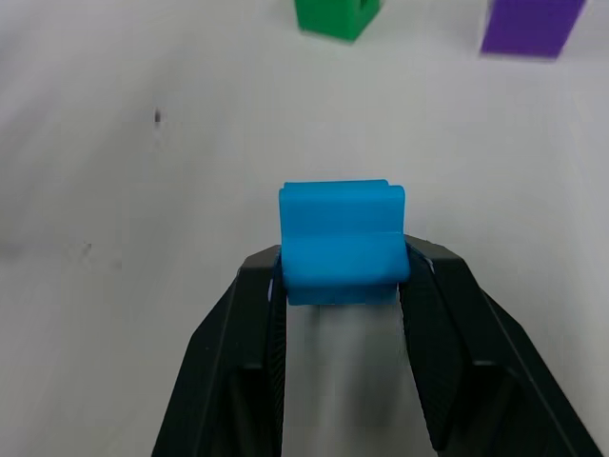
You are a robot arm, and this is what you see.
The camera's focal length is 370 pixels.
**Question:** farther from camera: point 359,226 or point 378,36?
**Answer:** Probably point 378,36.

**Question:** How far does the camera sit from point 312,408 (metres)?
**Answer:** The depth is 0.092 meters.

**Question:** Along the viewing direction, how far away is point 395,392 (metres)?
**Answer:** 0.091 meters.

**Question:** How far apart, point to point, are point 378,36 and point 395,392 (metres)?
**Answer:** Around 0.152 meters, point to point.

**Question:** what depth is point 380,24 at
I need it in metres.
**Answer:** Roughly 0.176 meters from the viewpoint.

